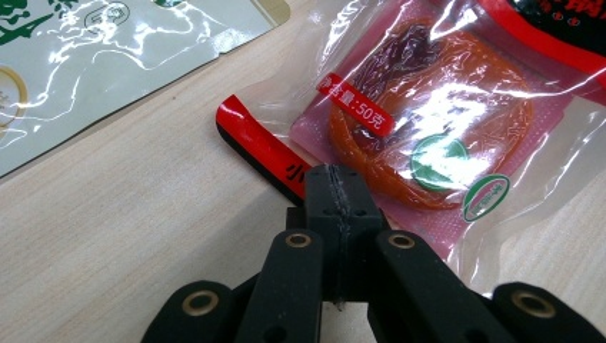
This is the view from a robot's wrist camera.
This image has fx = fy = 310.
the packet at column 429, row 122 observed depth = 0.093 m
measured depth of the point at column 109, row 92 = 0.117 m
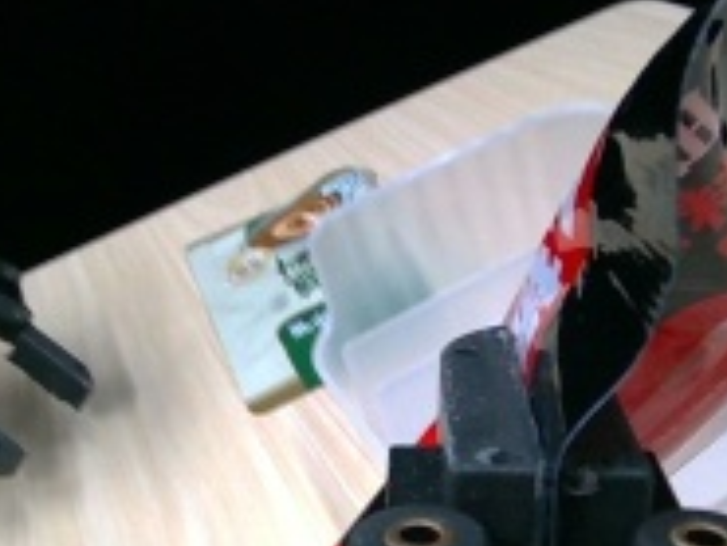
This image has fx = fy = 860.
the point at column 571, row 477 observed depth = 0.076 m
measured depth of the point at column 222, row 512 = 0.341 m
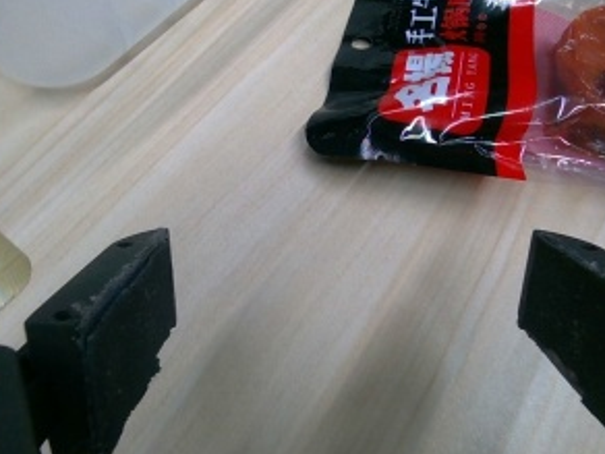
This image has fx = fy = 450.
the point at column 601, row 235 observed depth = 0.142 m
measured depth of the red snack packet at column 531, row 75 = 0.146 m
